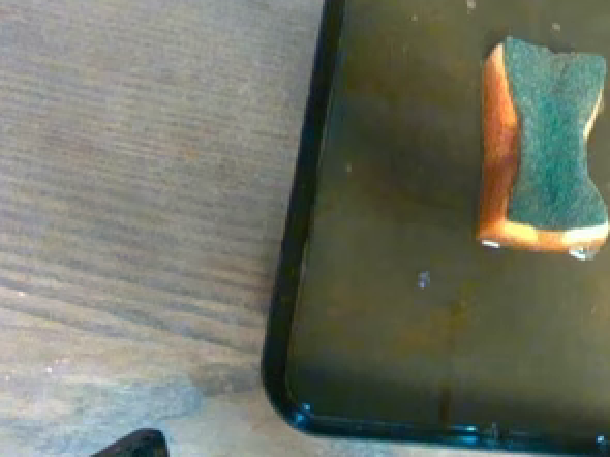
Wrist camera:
direct distance point (116, 431)–the small dark rectangular tray located at (313, 230) (millimeters) = 107
the orange-and-green sponge depth value (millimeters) = 273
